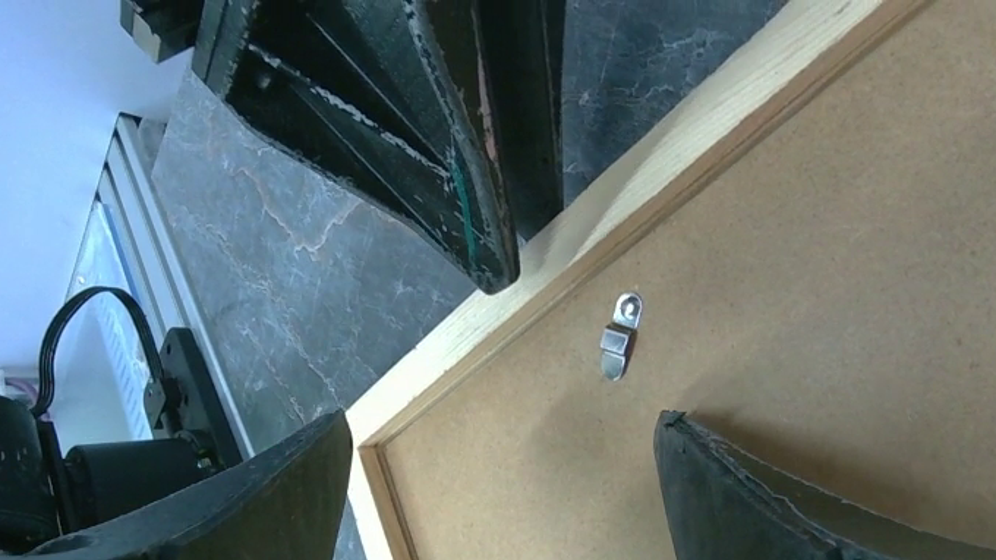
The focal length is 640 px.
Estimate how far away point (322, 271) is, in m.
0.282
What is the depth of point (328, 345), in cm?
27.8
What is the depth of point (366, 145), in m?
0.151
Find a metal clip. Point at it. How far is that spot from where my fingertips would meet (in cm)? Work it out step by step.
Where the fingertips would meet: pixel (501, 426), depth ≈ 15.0 cm
Metal clip: pixel (621, 330), depth ≈ 16.5 cm
Forward = object depth - fingertip depth = 16.5 - 15.0 = 1.5 cm
Right of the fingertips ≈ 3.1 cm
Down from the fingertips ≈ -2.3 cm
Straight-line distance = sqrt(forward^2 + right^2 + down^2) = sqrt(1.5^2 + 3.1^2 + (-2.3)^2) = 4.1 cm
